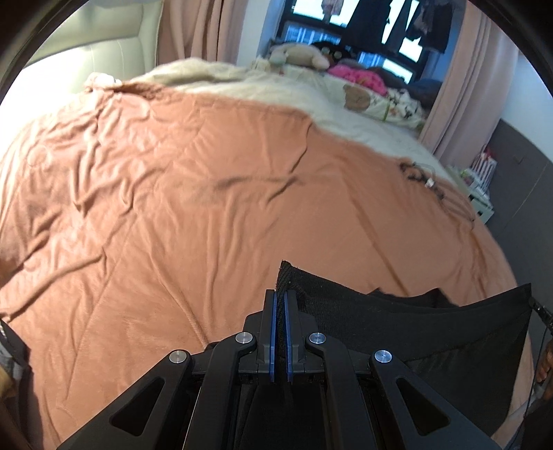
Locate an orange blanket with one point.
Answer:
[173, 208]

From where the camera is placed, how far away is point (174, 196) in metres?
0.32

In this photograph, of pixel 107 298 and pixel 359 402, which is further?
pixel 107 298

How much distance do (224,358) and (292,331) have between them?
30 millimetres

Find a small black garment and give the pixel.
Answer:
(415, 325)

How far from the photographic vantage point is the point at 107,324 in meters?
0.18

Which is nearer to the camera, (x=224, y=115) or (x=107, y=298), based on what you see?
(x=107, y=298)

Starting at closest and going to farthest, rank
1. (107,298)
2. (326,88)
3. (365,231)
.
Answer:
1. (107,298)
2. (365,231)
3. (326,88)

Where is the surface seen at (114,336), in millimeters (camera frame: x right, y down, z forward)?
(-196, 117, 176)

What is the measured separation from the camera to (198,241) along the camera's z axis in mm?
291

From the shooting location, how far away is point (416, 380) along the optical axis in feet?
0.15

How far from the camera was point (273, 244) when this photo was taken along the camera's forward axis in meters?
0.32

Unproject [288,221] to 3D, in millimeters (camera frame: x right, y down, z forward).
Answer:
(18, -29, 347)

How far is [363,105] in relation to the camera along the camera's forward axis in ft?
3.53

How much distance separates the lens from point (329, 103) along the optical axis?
2.687 feet

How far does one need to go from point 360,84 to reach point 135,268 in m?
1.51

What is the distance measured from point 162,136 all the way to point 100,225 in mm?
288

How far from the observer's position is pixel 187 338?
0.678ft

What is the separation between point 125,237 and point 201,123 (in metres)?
0.39
